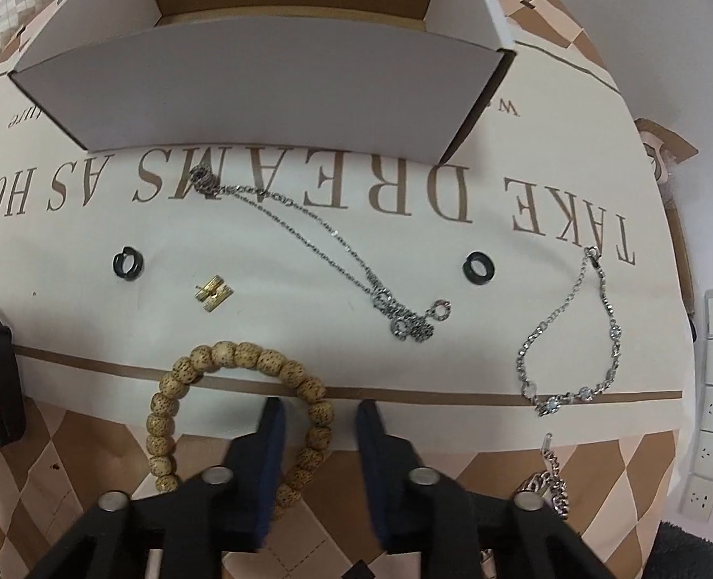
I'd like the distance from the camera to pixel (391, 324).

Somewhere near 13.2 cm.

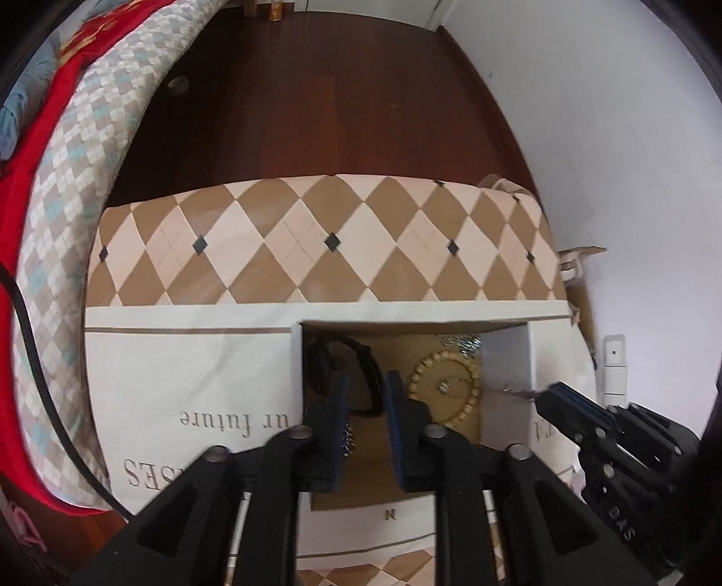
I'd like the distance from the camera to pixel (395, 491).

Somewhere near 16.1 cm.

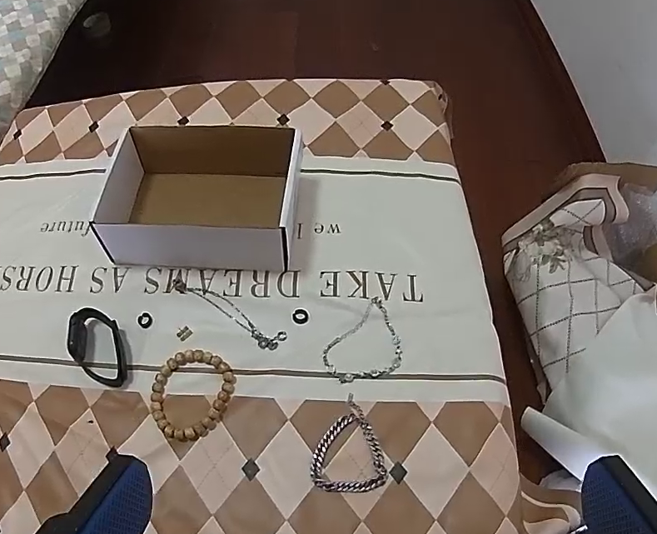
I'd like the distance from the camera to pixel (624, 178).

Somewhere near 78.1 cm.

